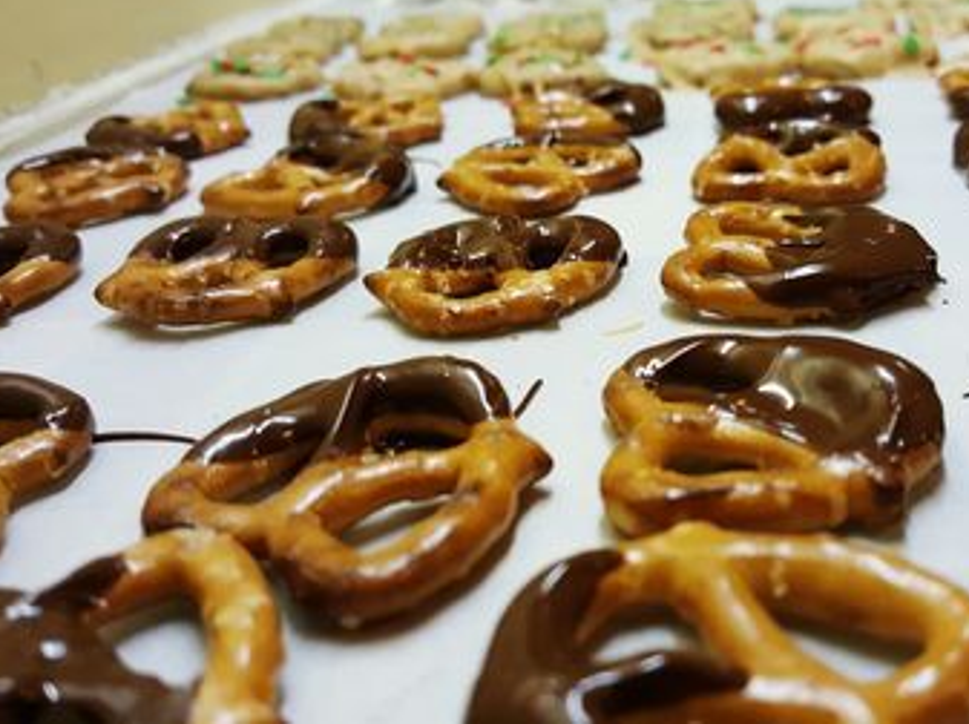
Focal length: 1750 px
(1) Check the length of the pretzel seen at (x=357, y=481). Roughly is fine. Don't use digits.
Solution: Five centimetres
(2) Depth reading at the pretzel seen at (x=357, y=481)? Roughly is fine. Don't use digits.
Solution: Twenty centimetres
